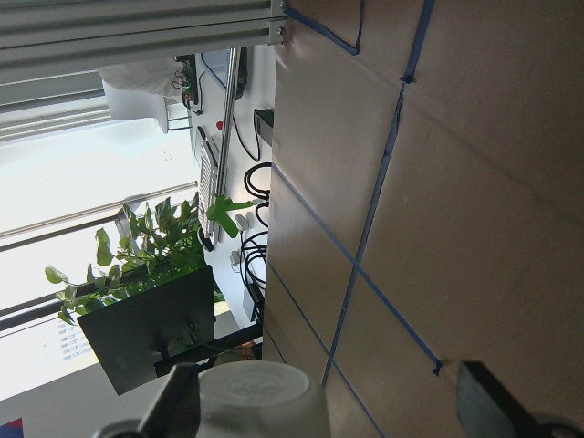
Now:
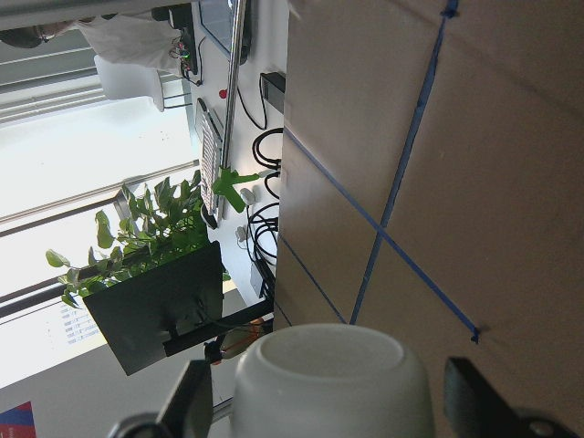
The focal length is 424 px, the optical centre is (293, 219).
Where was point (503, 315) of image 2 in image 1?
[460, 349]
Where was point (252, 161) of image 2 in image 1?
[244, 191]
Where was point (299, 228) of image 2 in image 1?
[286, 257]
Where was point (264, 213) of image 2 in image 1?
[256, 239]
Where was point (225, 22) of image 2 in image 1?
[223, 59]
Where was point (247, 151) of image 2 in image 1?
[241, 180]
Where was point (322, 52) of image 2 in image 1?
[304, 99]
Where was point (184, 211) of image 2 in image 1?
[184, 231]
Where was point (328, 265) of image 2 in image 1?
[311, 294]
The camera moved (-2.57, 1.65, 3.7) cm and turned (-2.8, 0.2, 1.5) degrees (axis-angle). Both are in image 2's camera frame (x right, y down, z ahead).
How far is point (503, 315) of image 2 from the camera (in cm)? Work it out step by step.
In image 1: (460, 349)
Lens distortion: small
Without the rotation = (460, 349) rotated by (2.8, -0.2, -1.5) degrees = (459, 322)
Disparity in x = 459 - 503 = -44 px
Pixels from centre = 459 - 293 = 166 px
Depth = (focal length * move right - pixels from centre * move ahead) / disparity = (424 * (-2.57) - 166 * 3.7) / (-44) = (-1089.68 - 614.2) / (-44) = -1703.88 / (-44) = 38.7 cm
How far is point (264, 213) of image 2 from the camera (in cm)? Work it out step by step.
In image 1: (256, 239)
Lens distortion: small
Without the rotation = (256, 239) rotated by (2.8, -0.2, -1.5) degrees = (255, 219)
Disparity in x = 255 - 264 = -9 px, too small to triangulate
Estimated depth: about 109.7 cm
